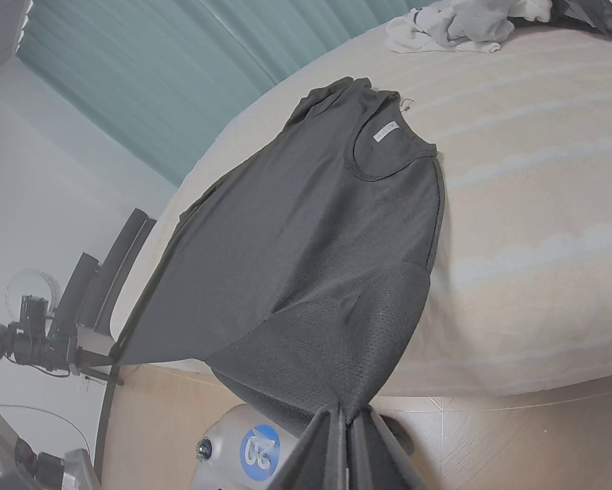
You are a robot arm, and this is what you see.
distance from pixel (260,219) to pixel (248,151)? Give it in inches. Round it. 15
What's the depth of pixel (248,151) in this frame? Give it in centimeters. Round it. 62
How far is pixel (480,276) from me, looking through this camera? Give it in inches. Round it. 5
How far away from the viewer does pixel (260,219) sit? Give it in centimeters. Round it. 32
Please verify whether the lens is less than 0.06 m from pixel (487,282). No
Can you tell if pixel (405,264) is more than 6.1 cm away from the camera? Yes
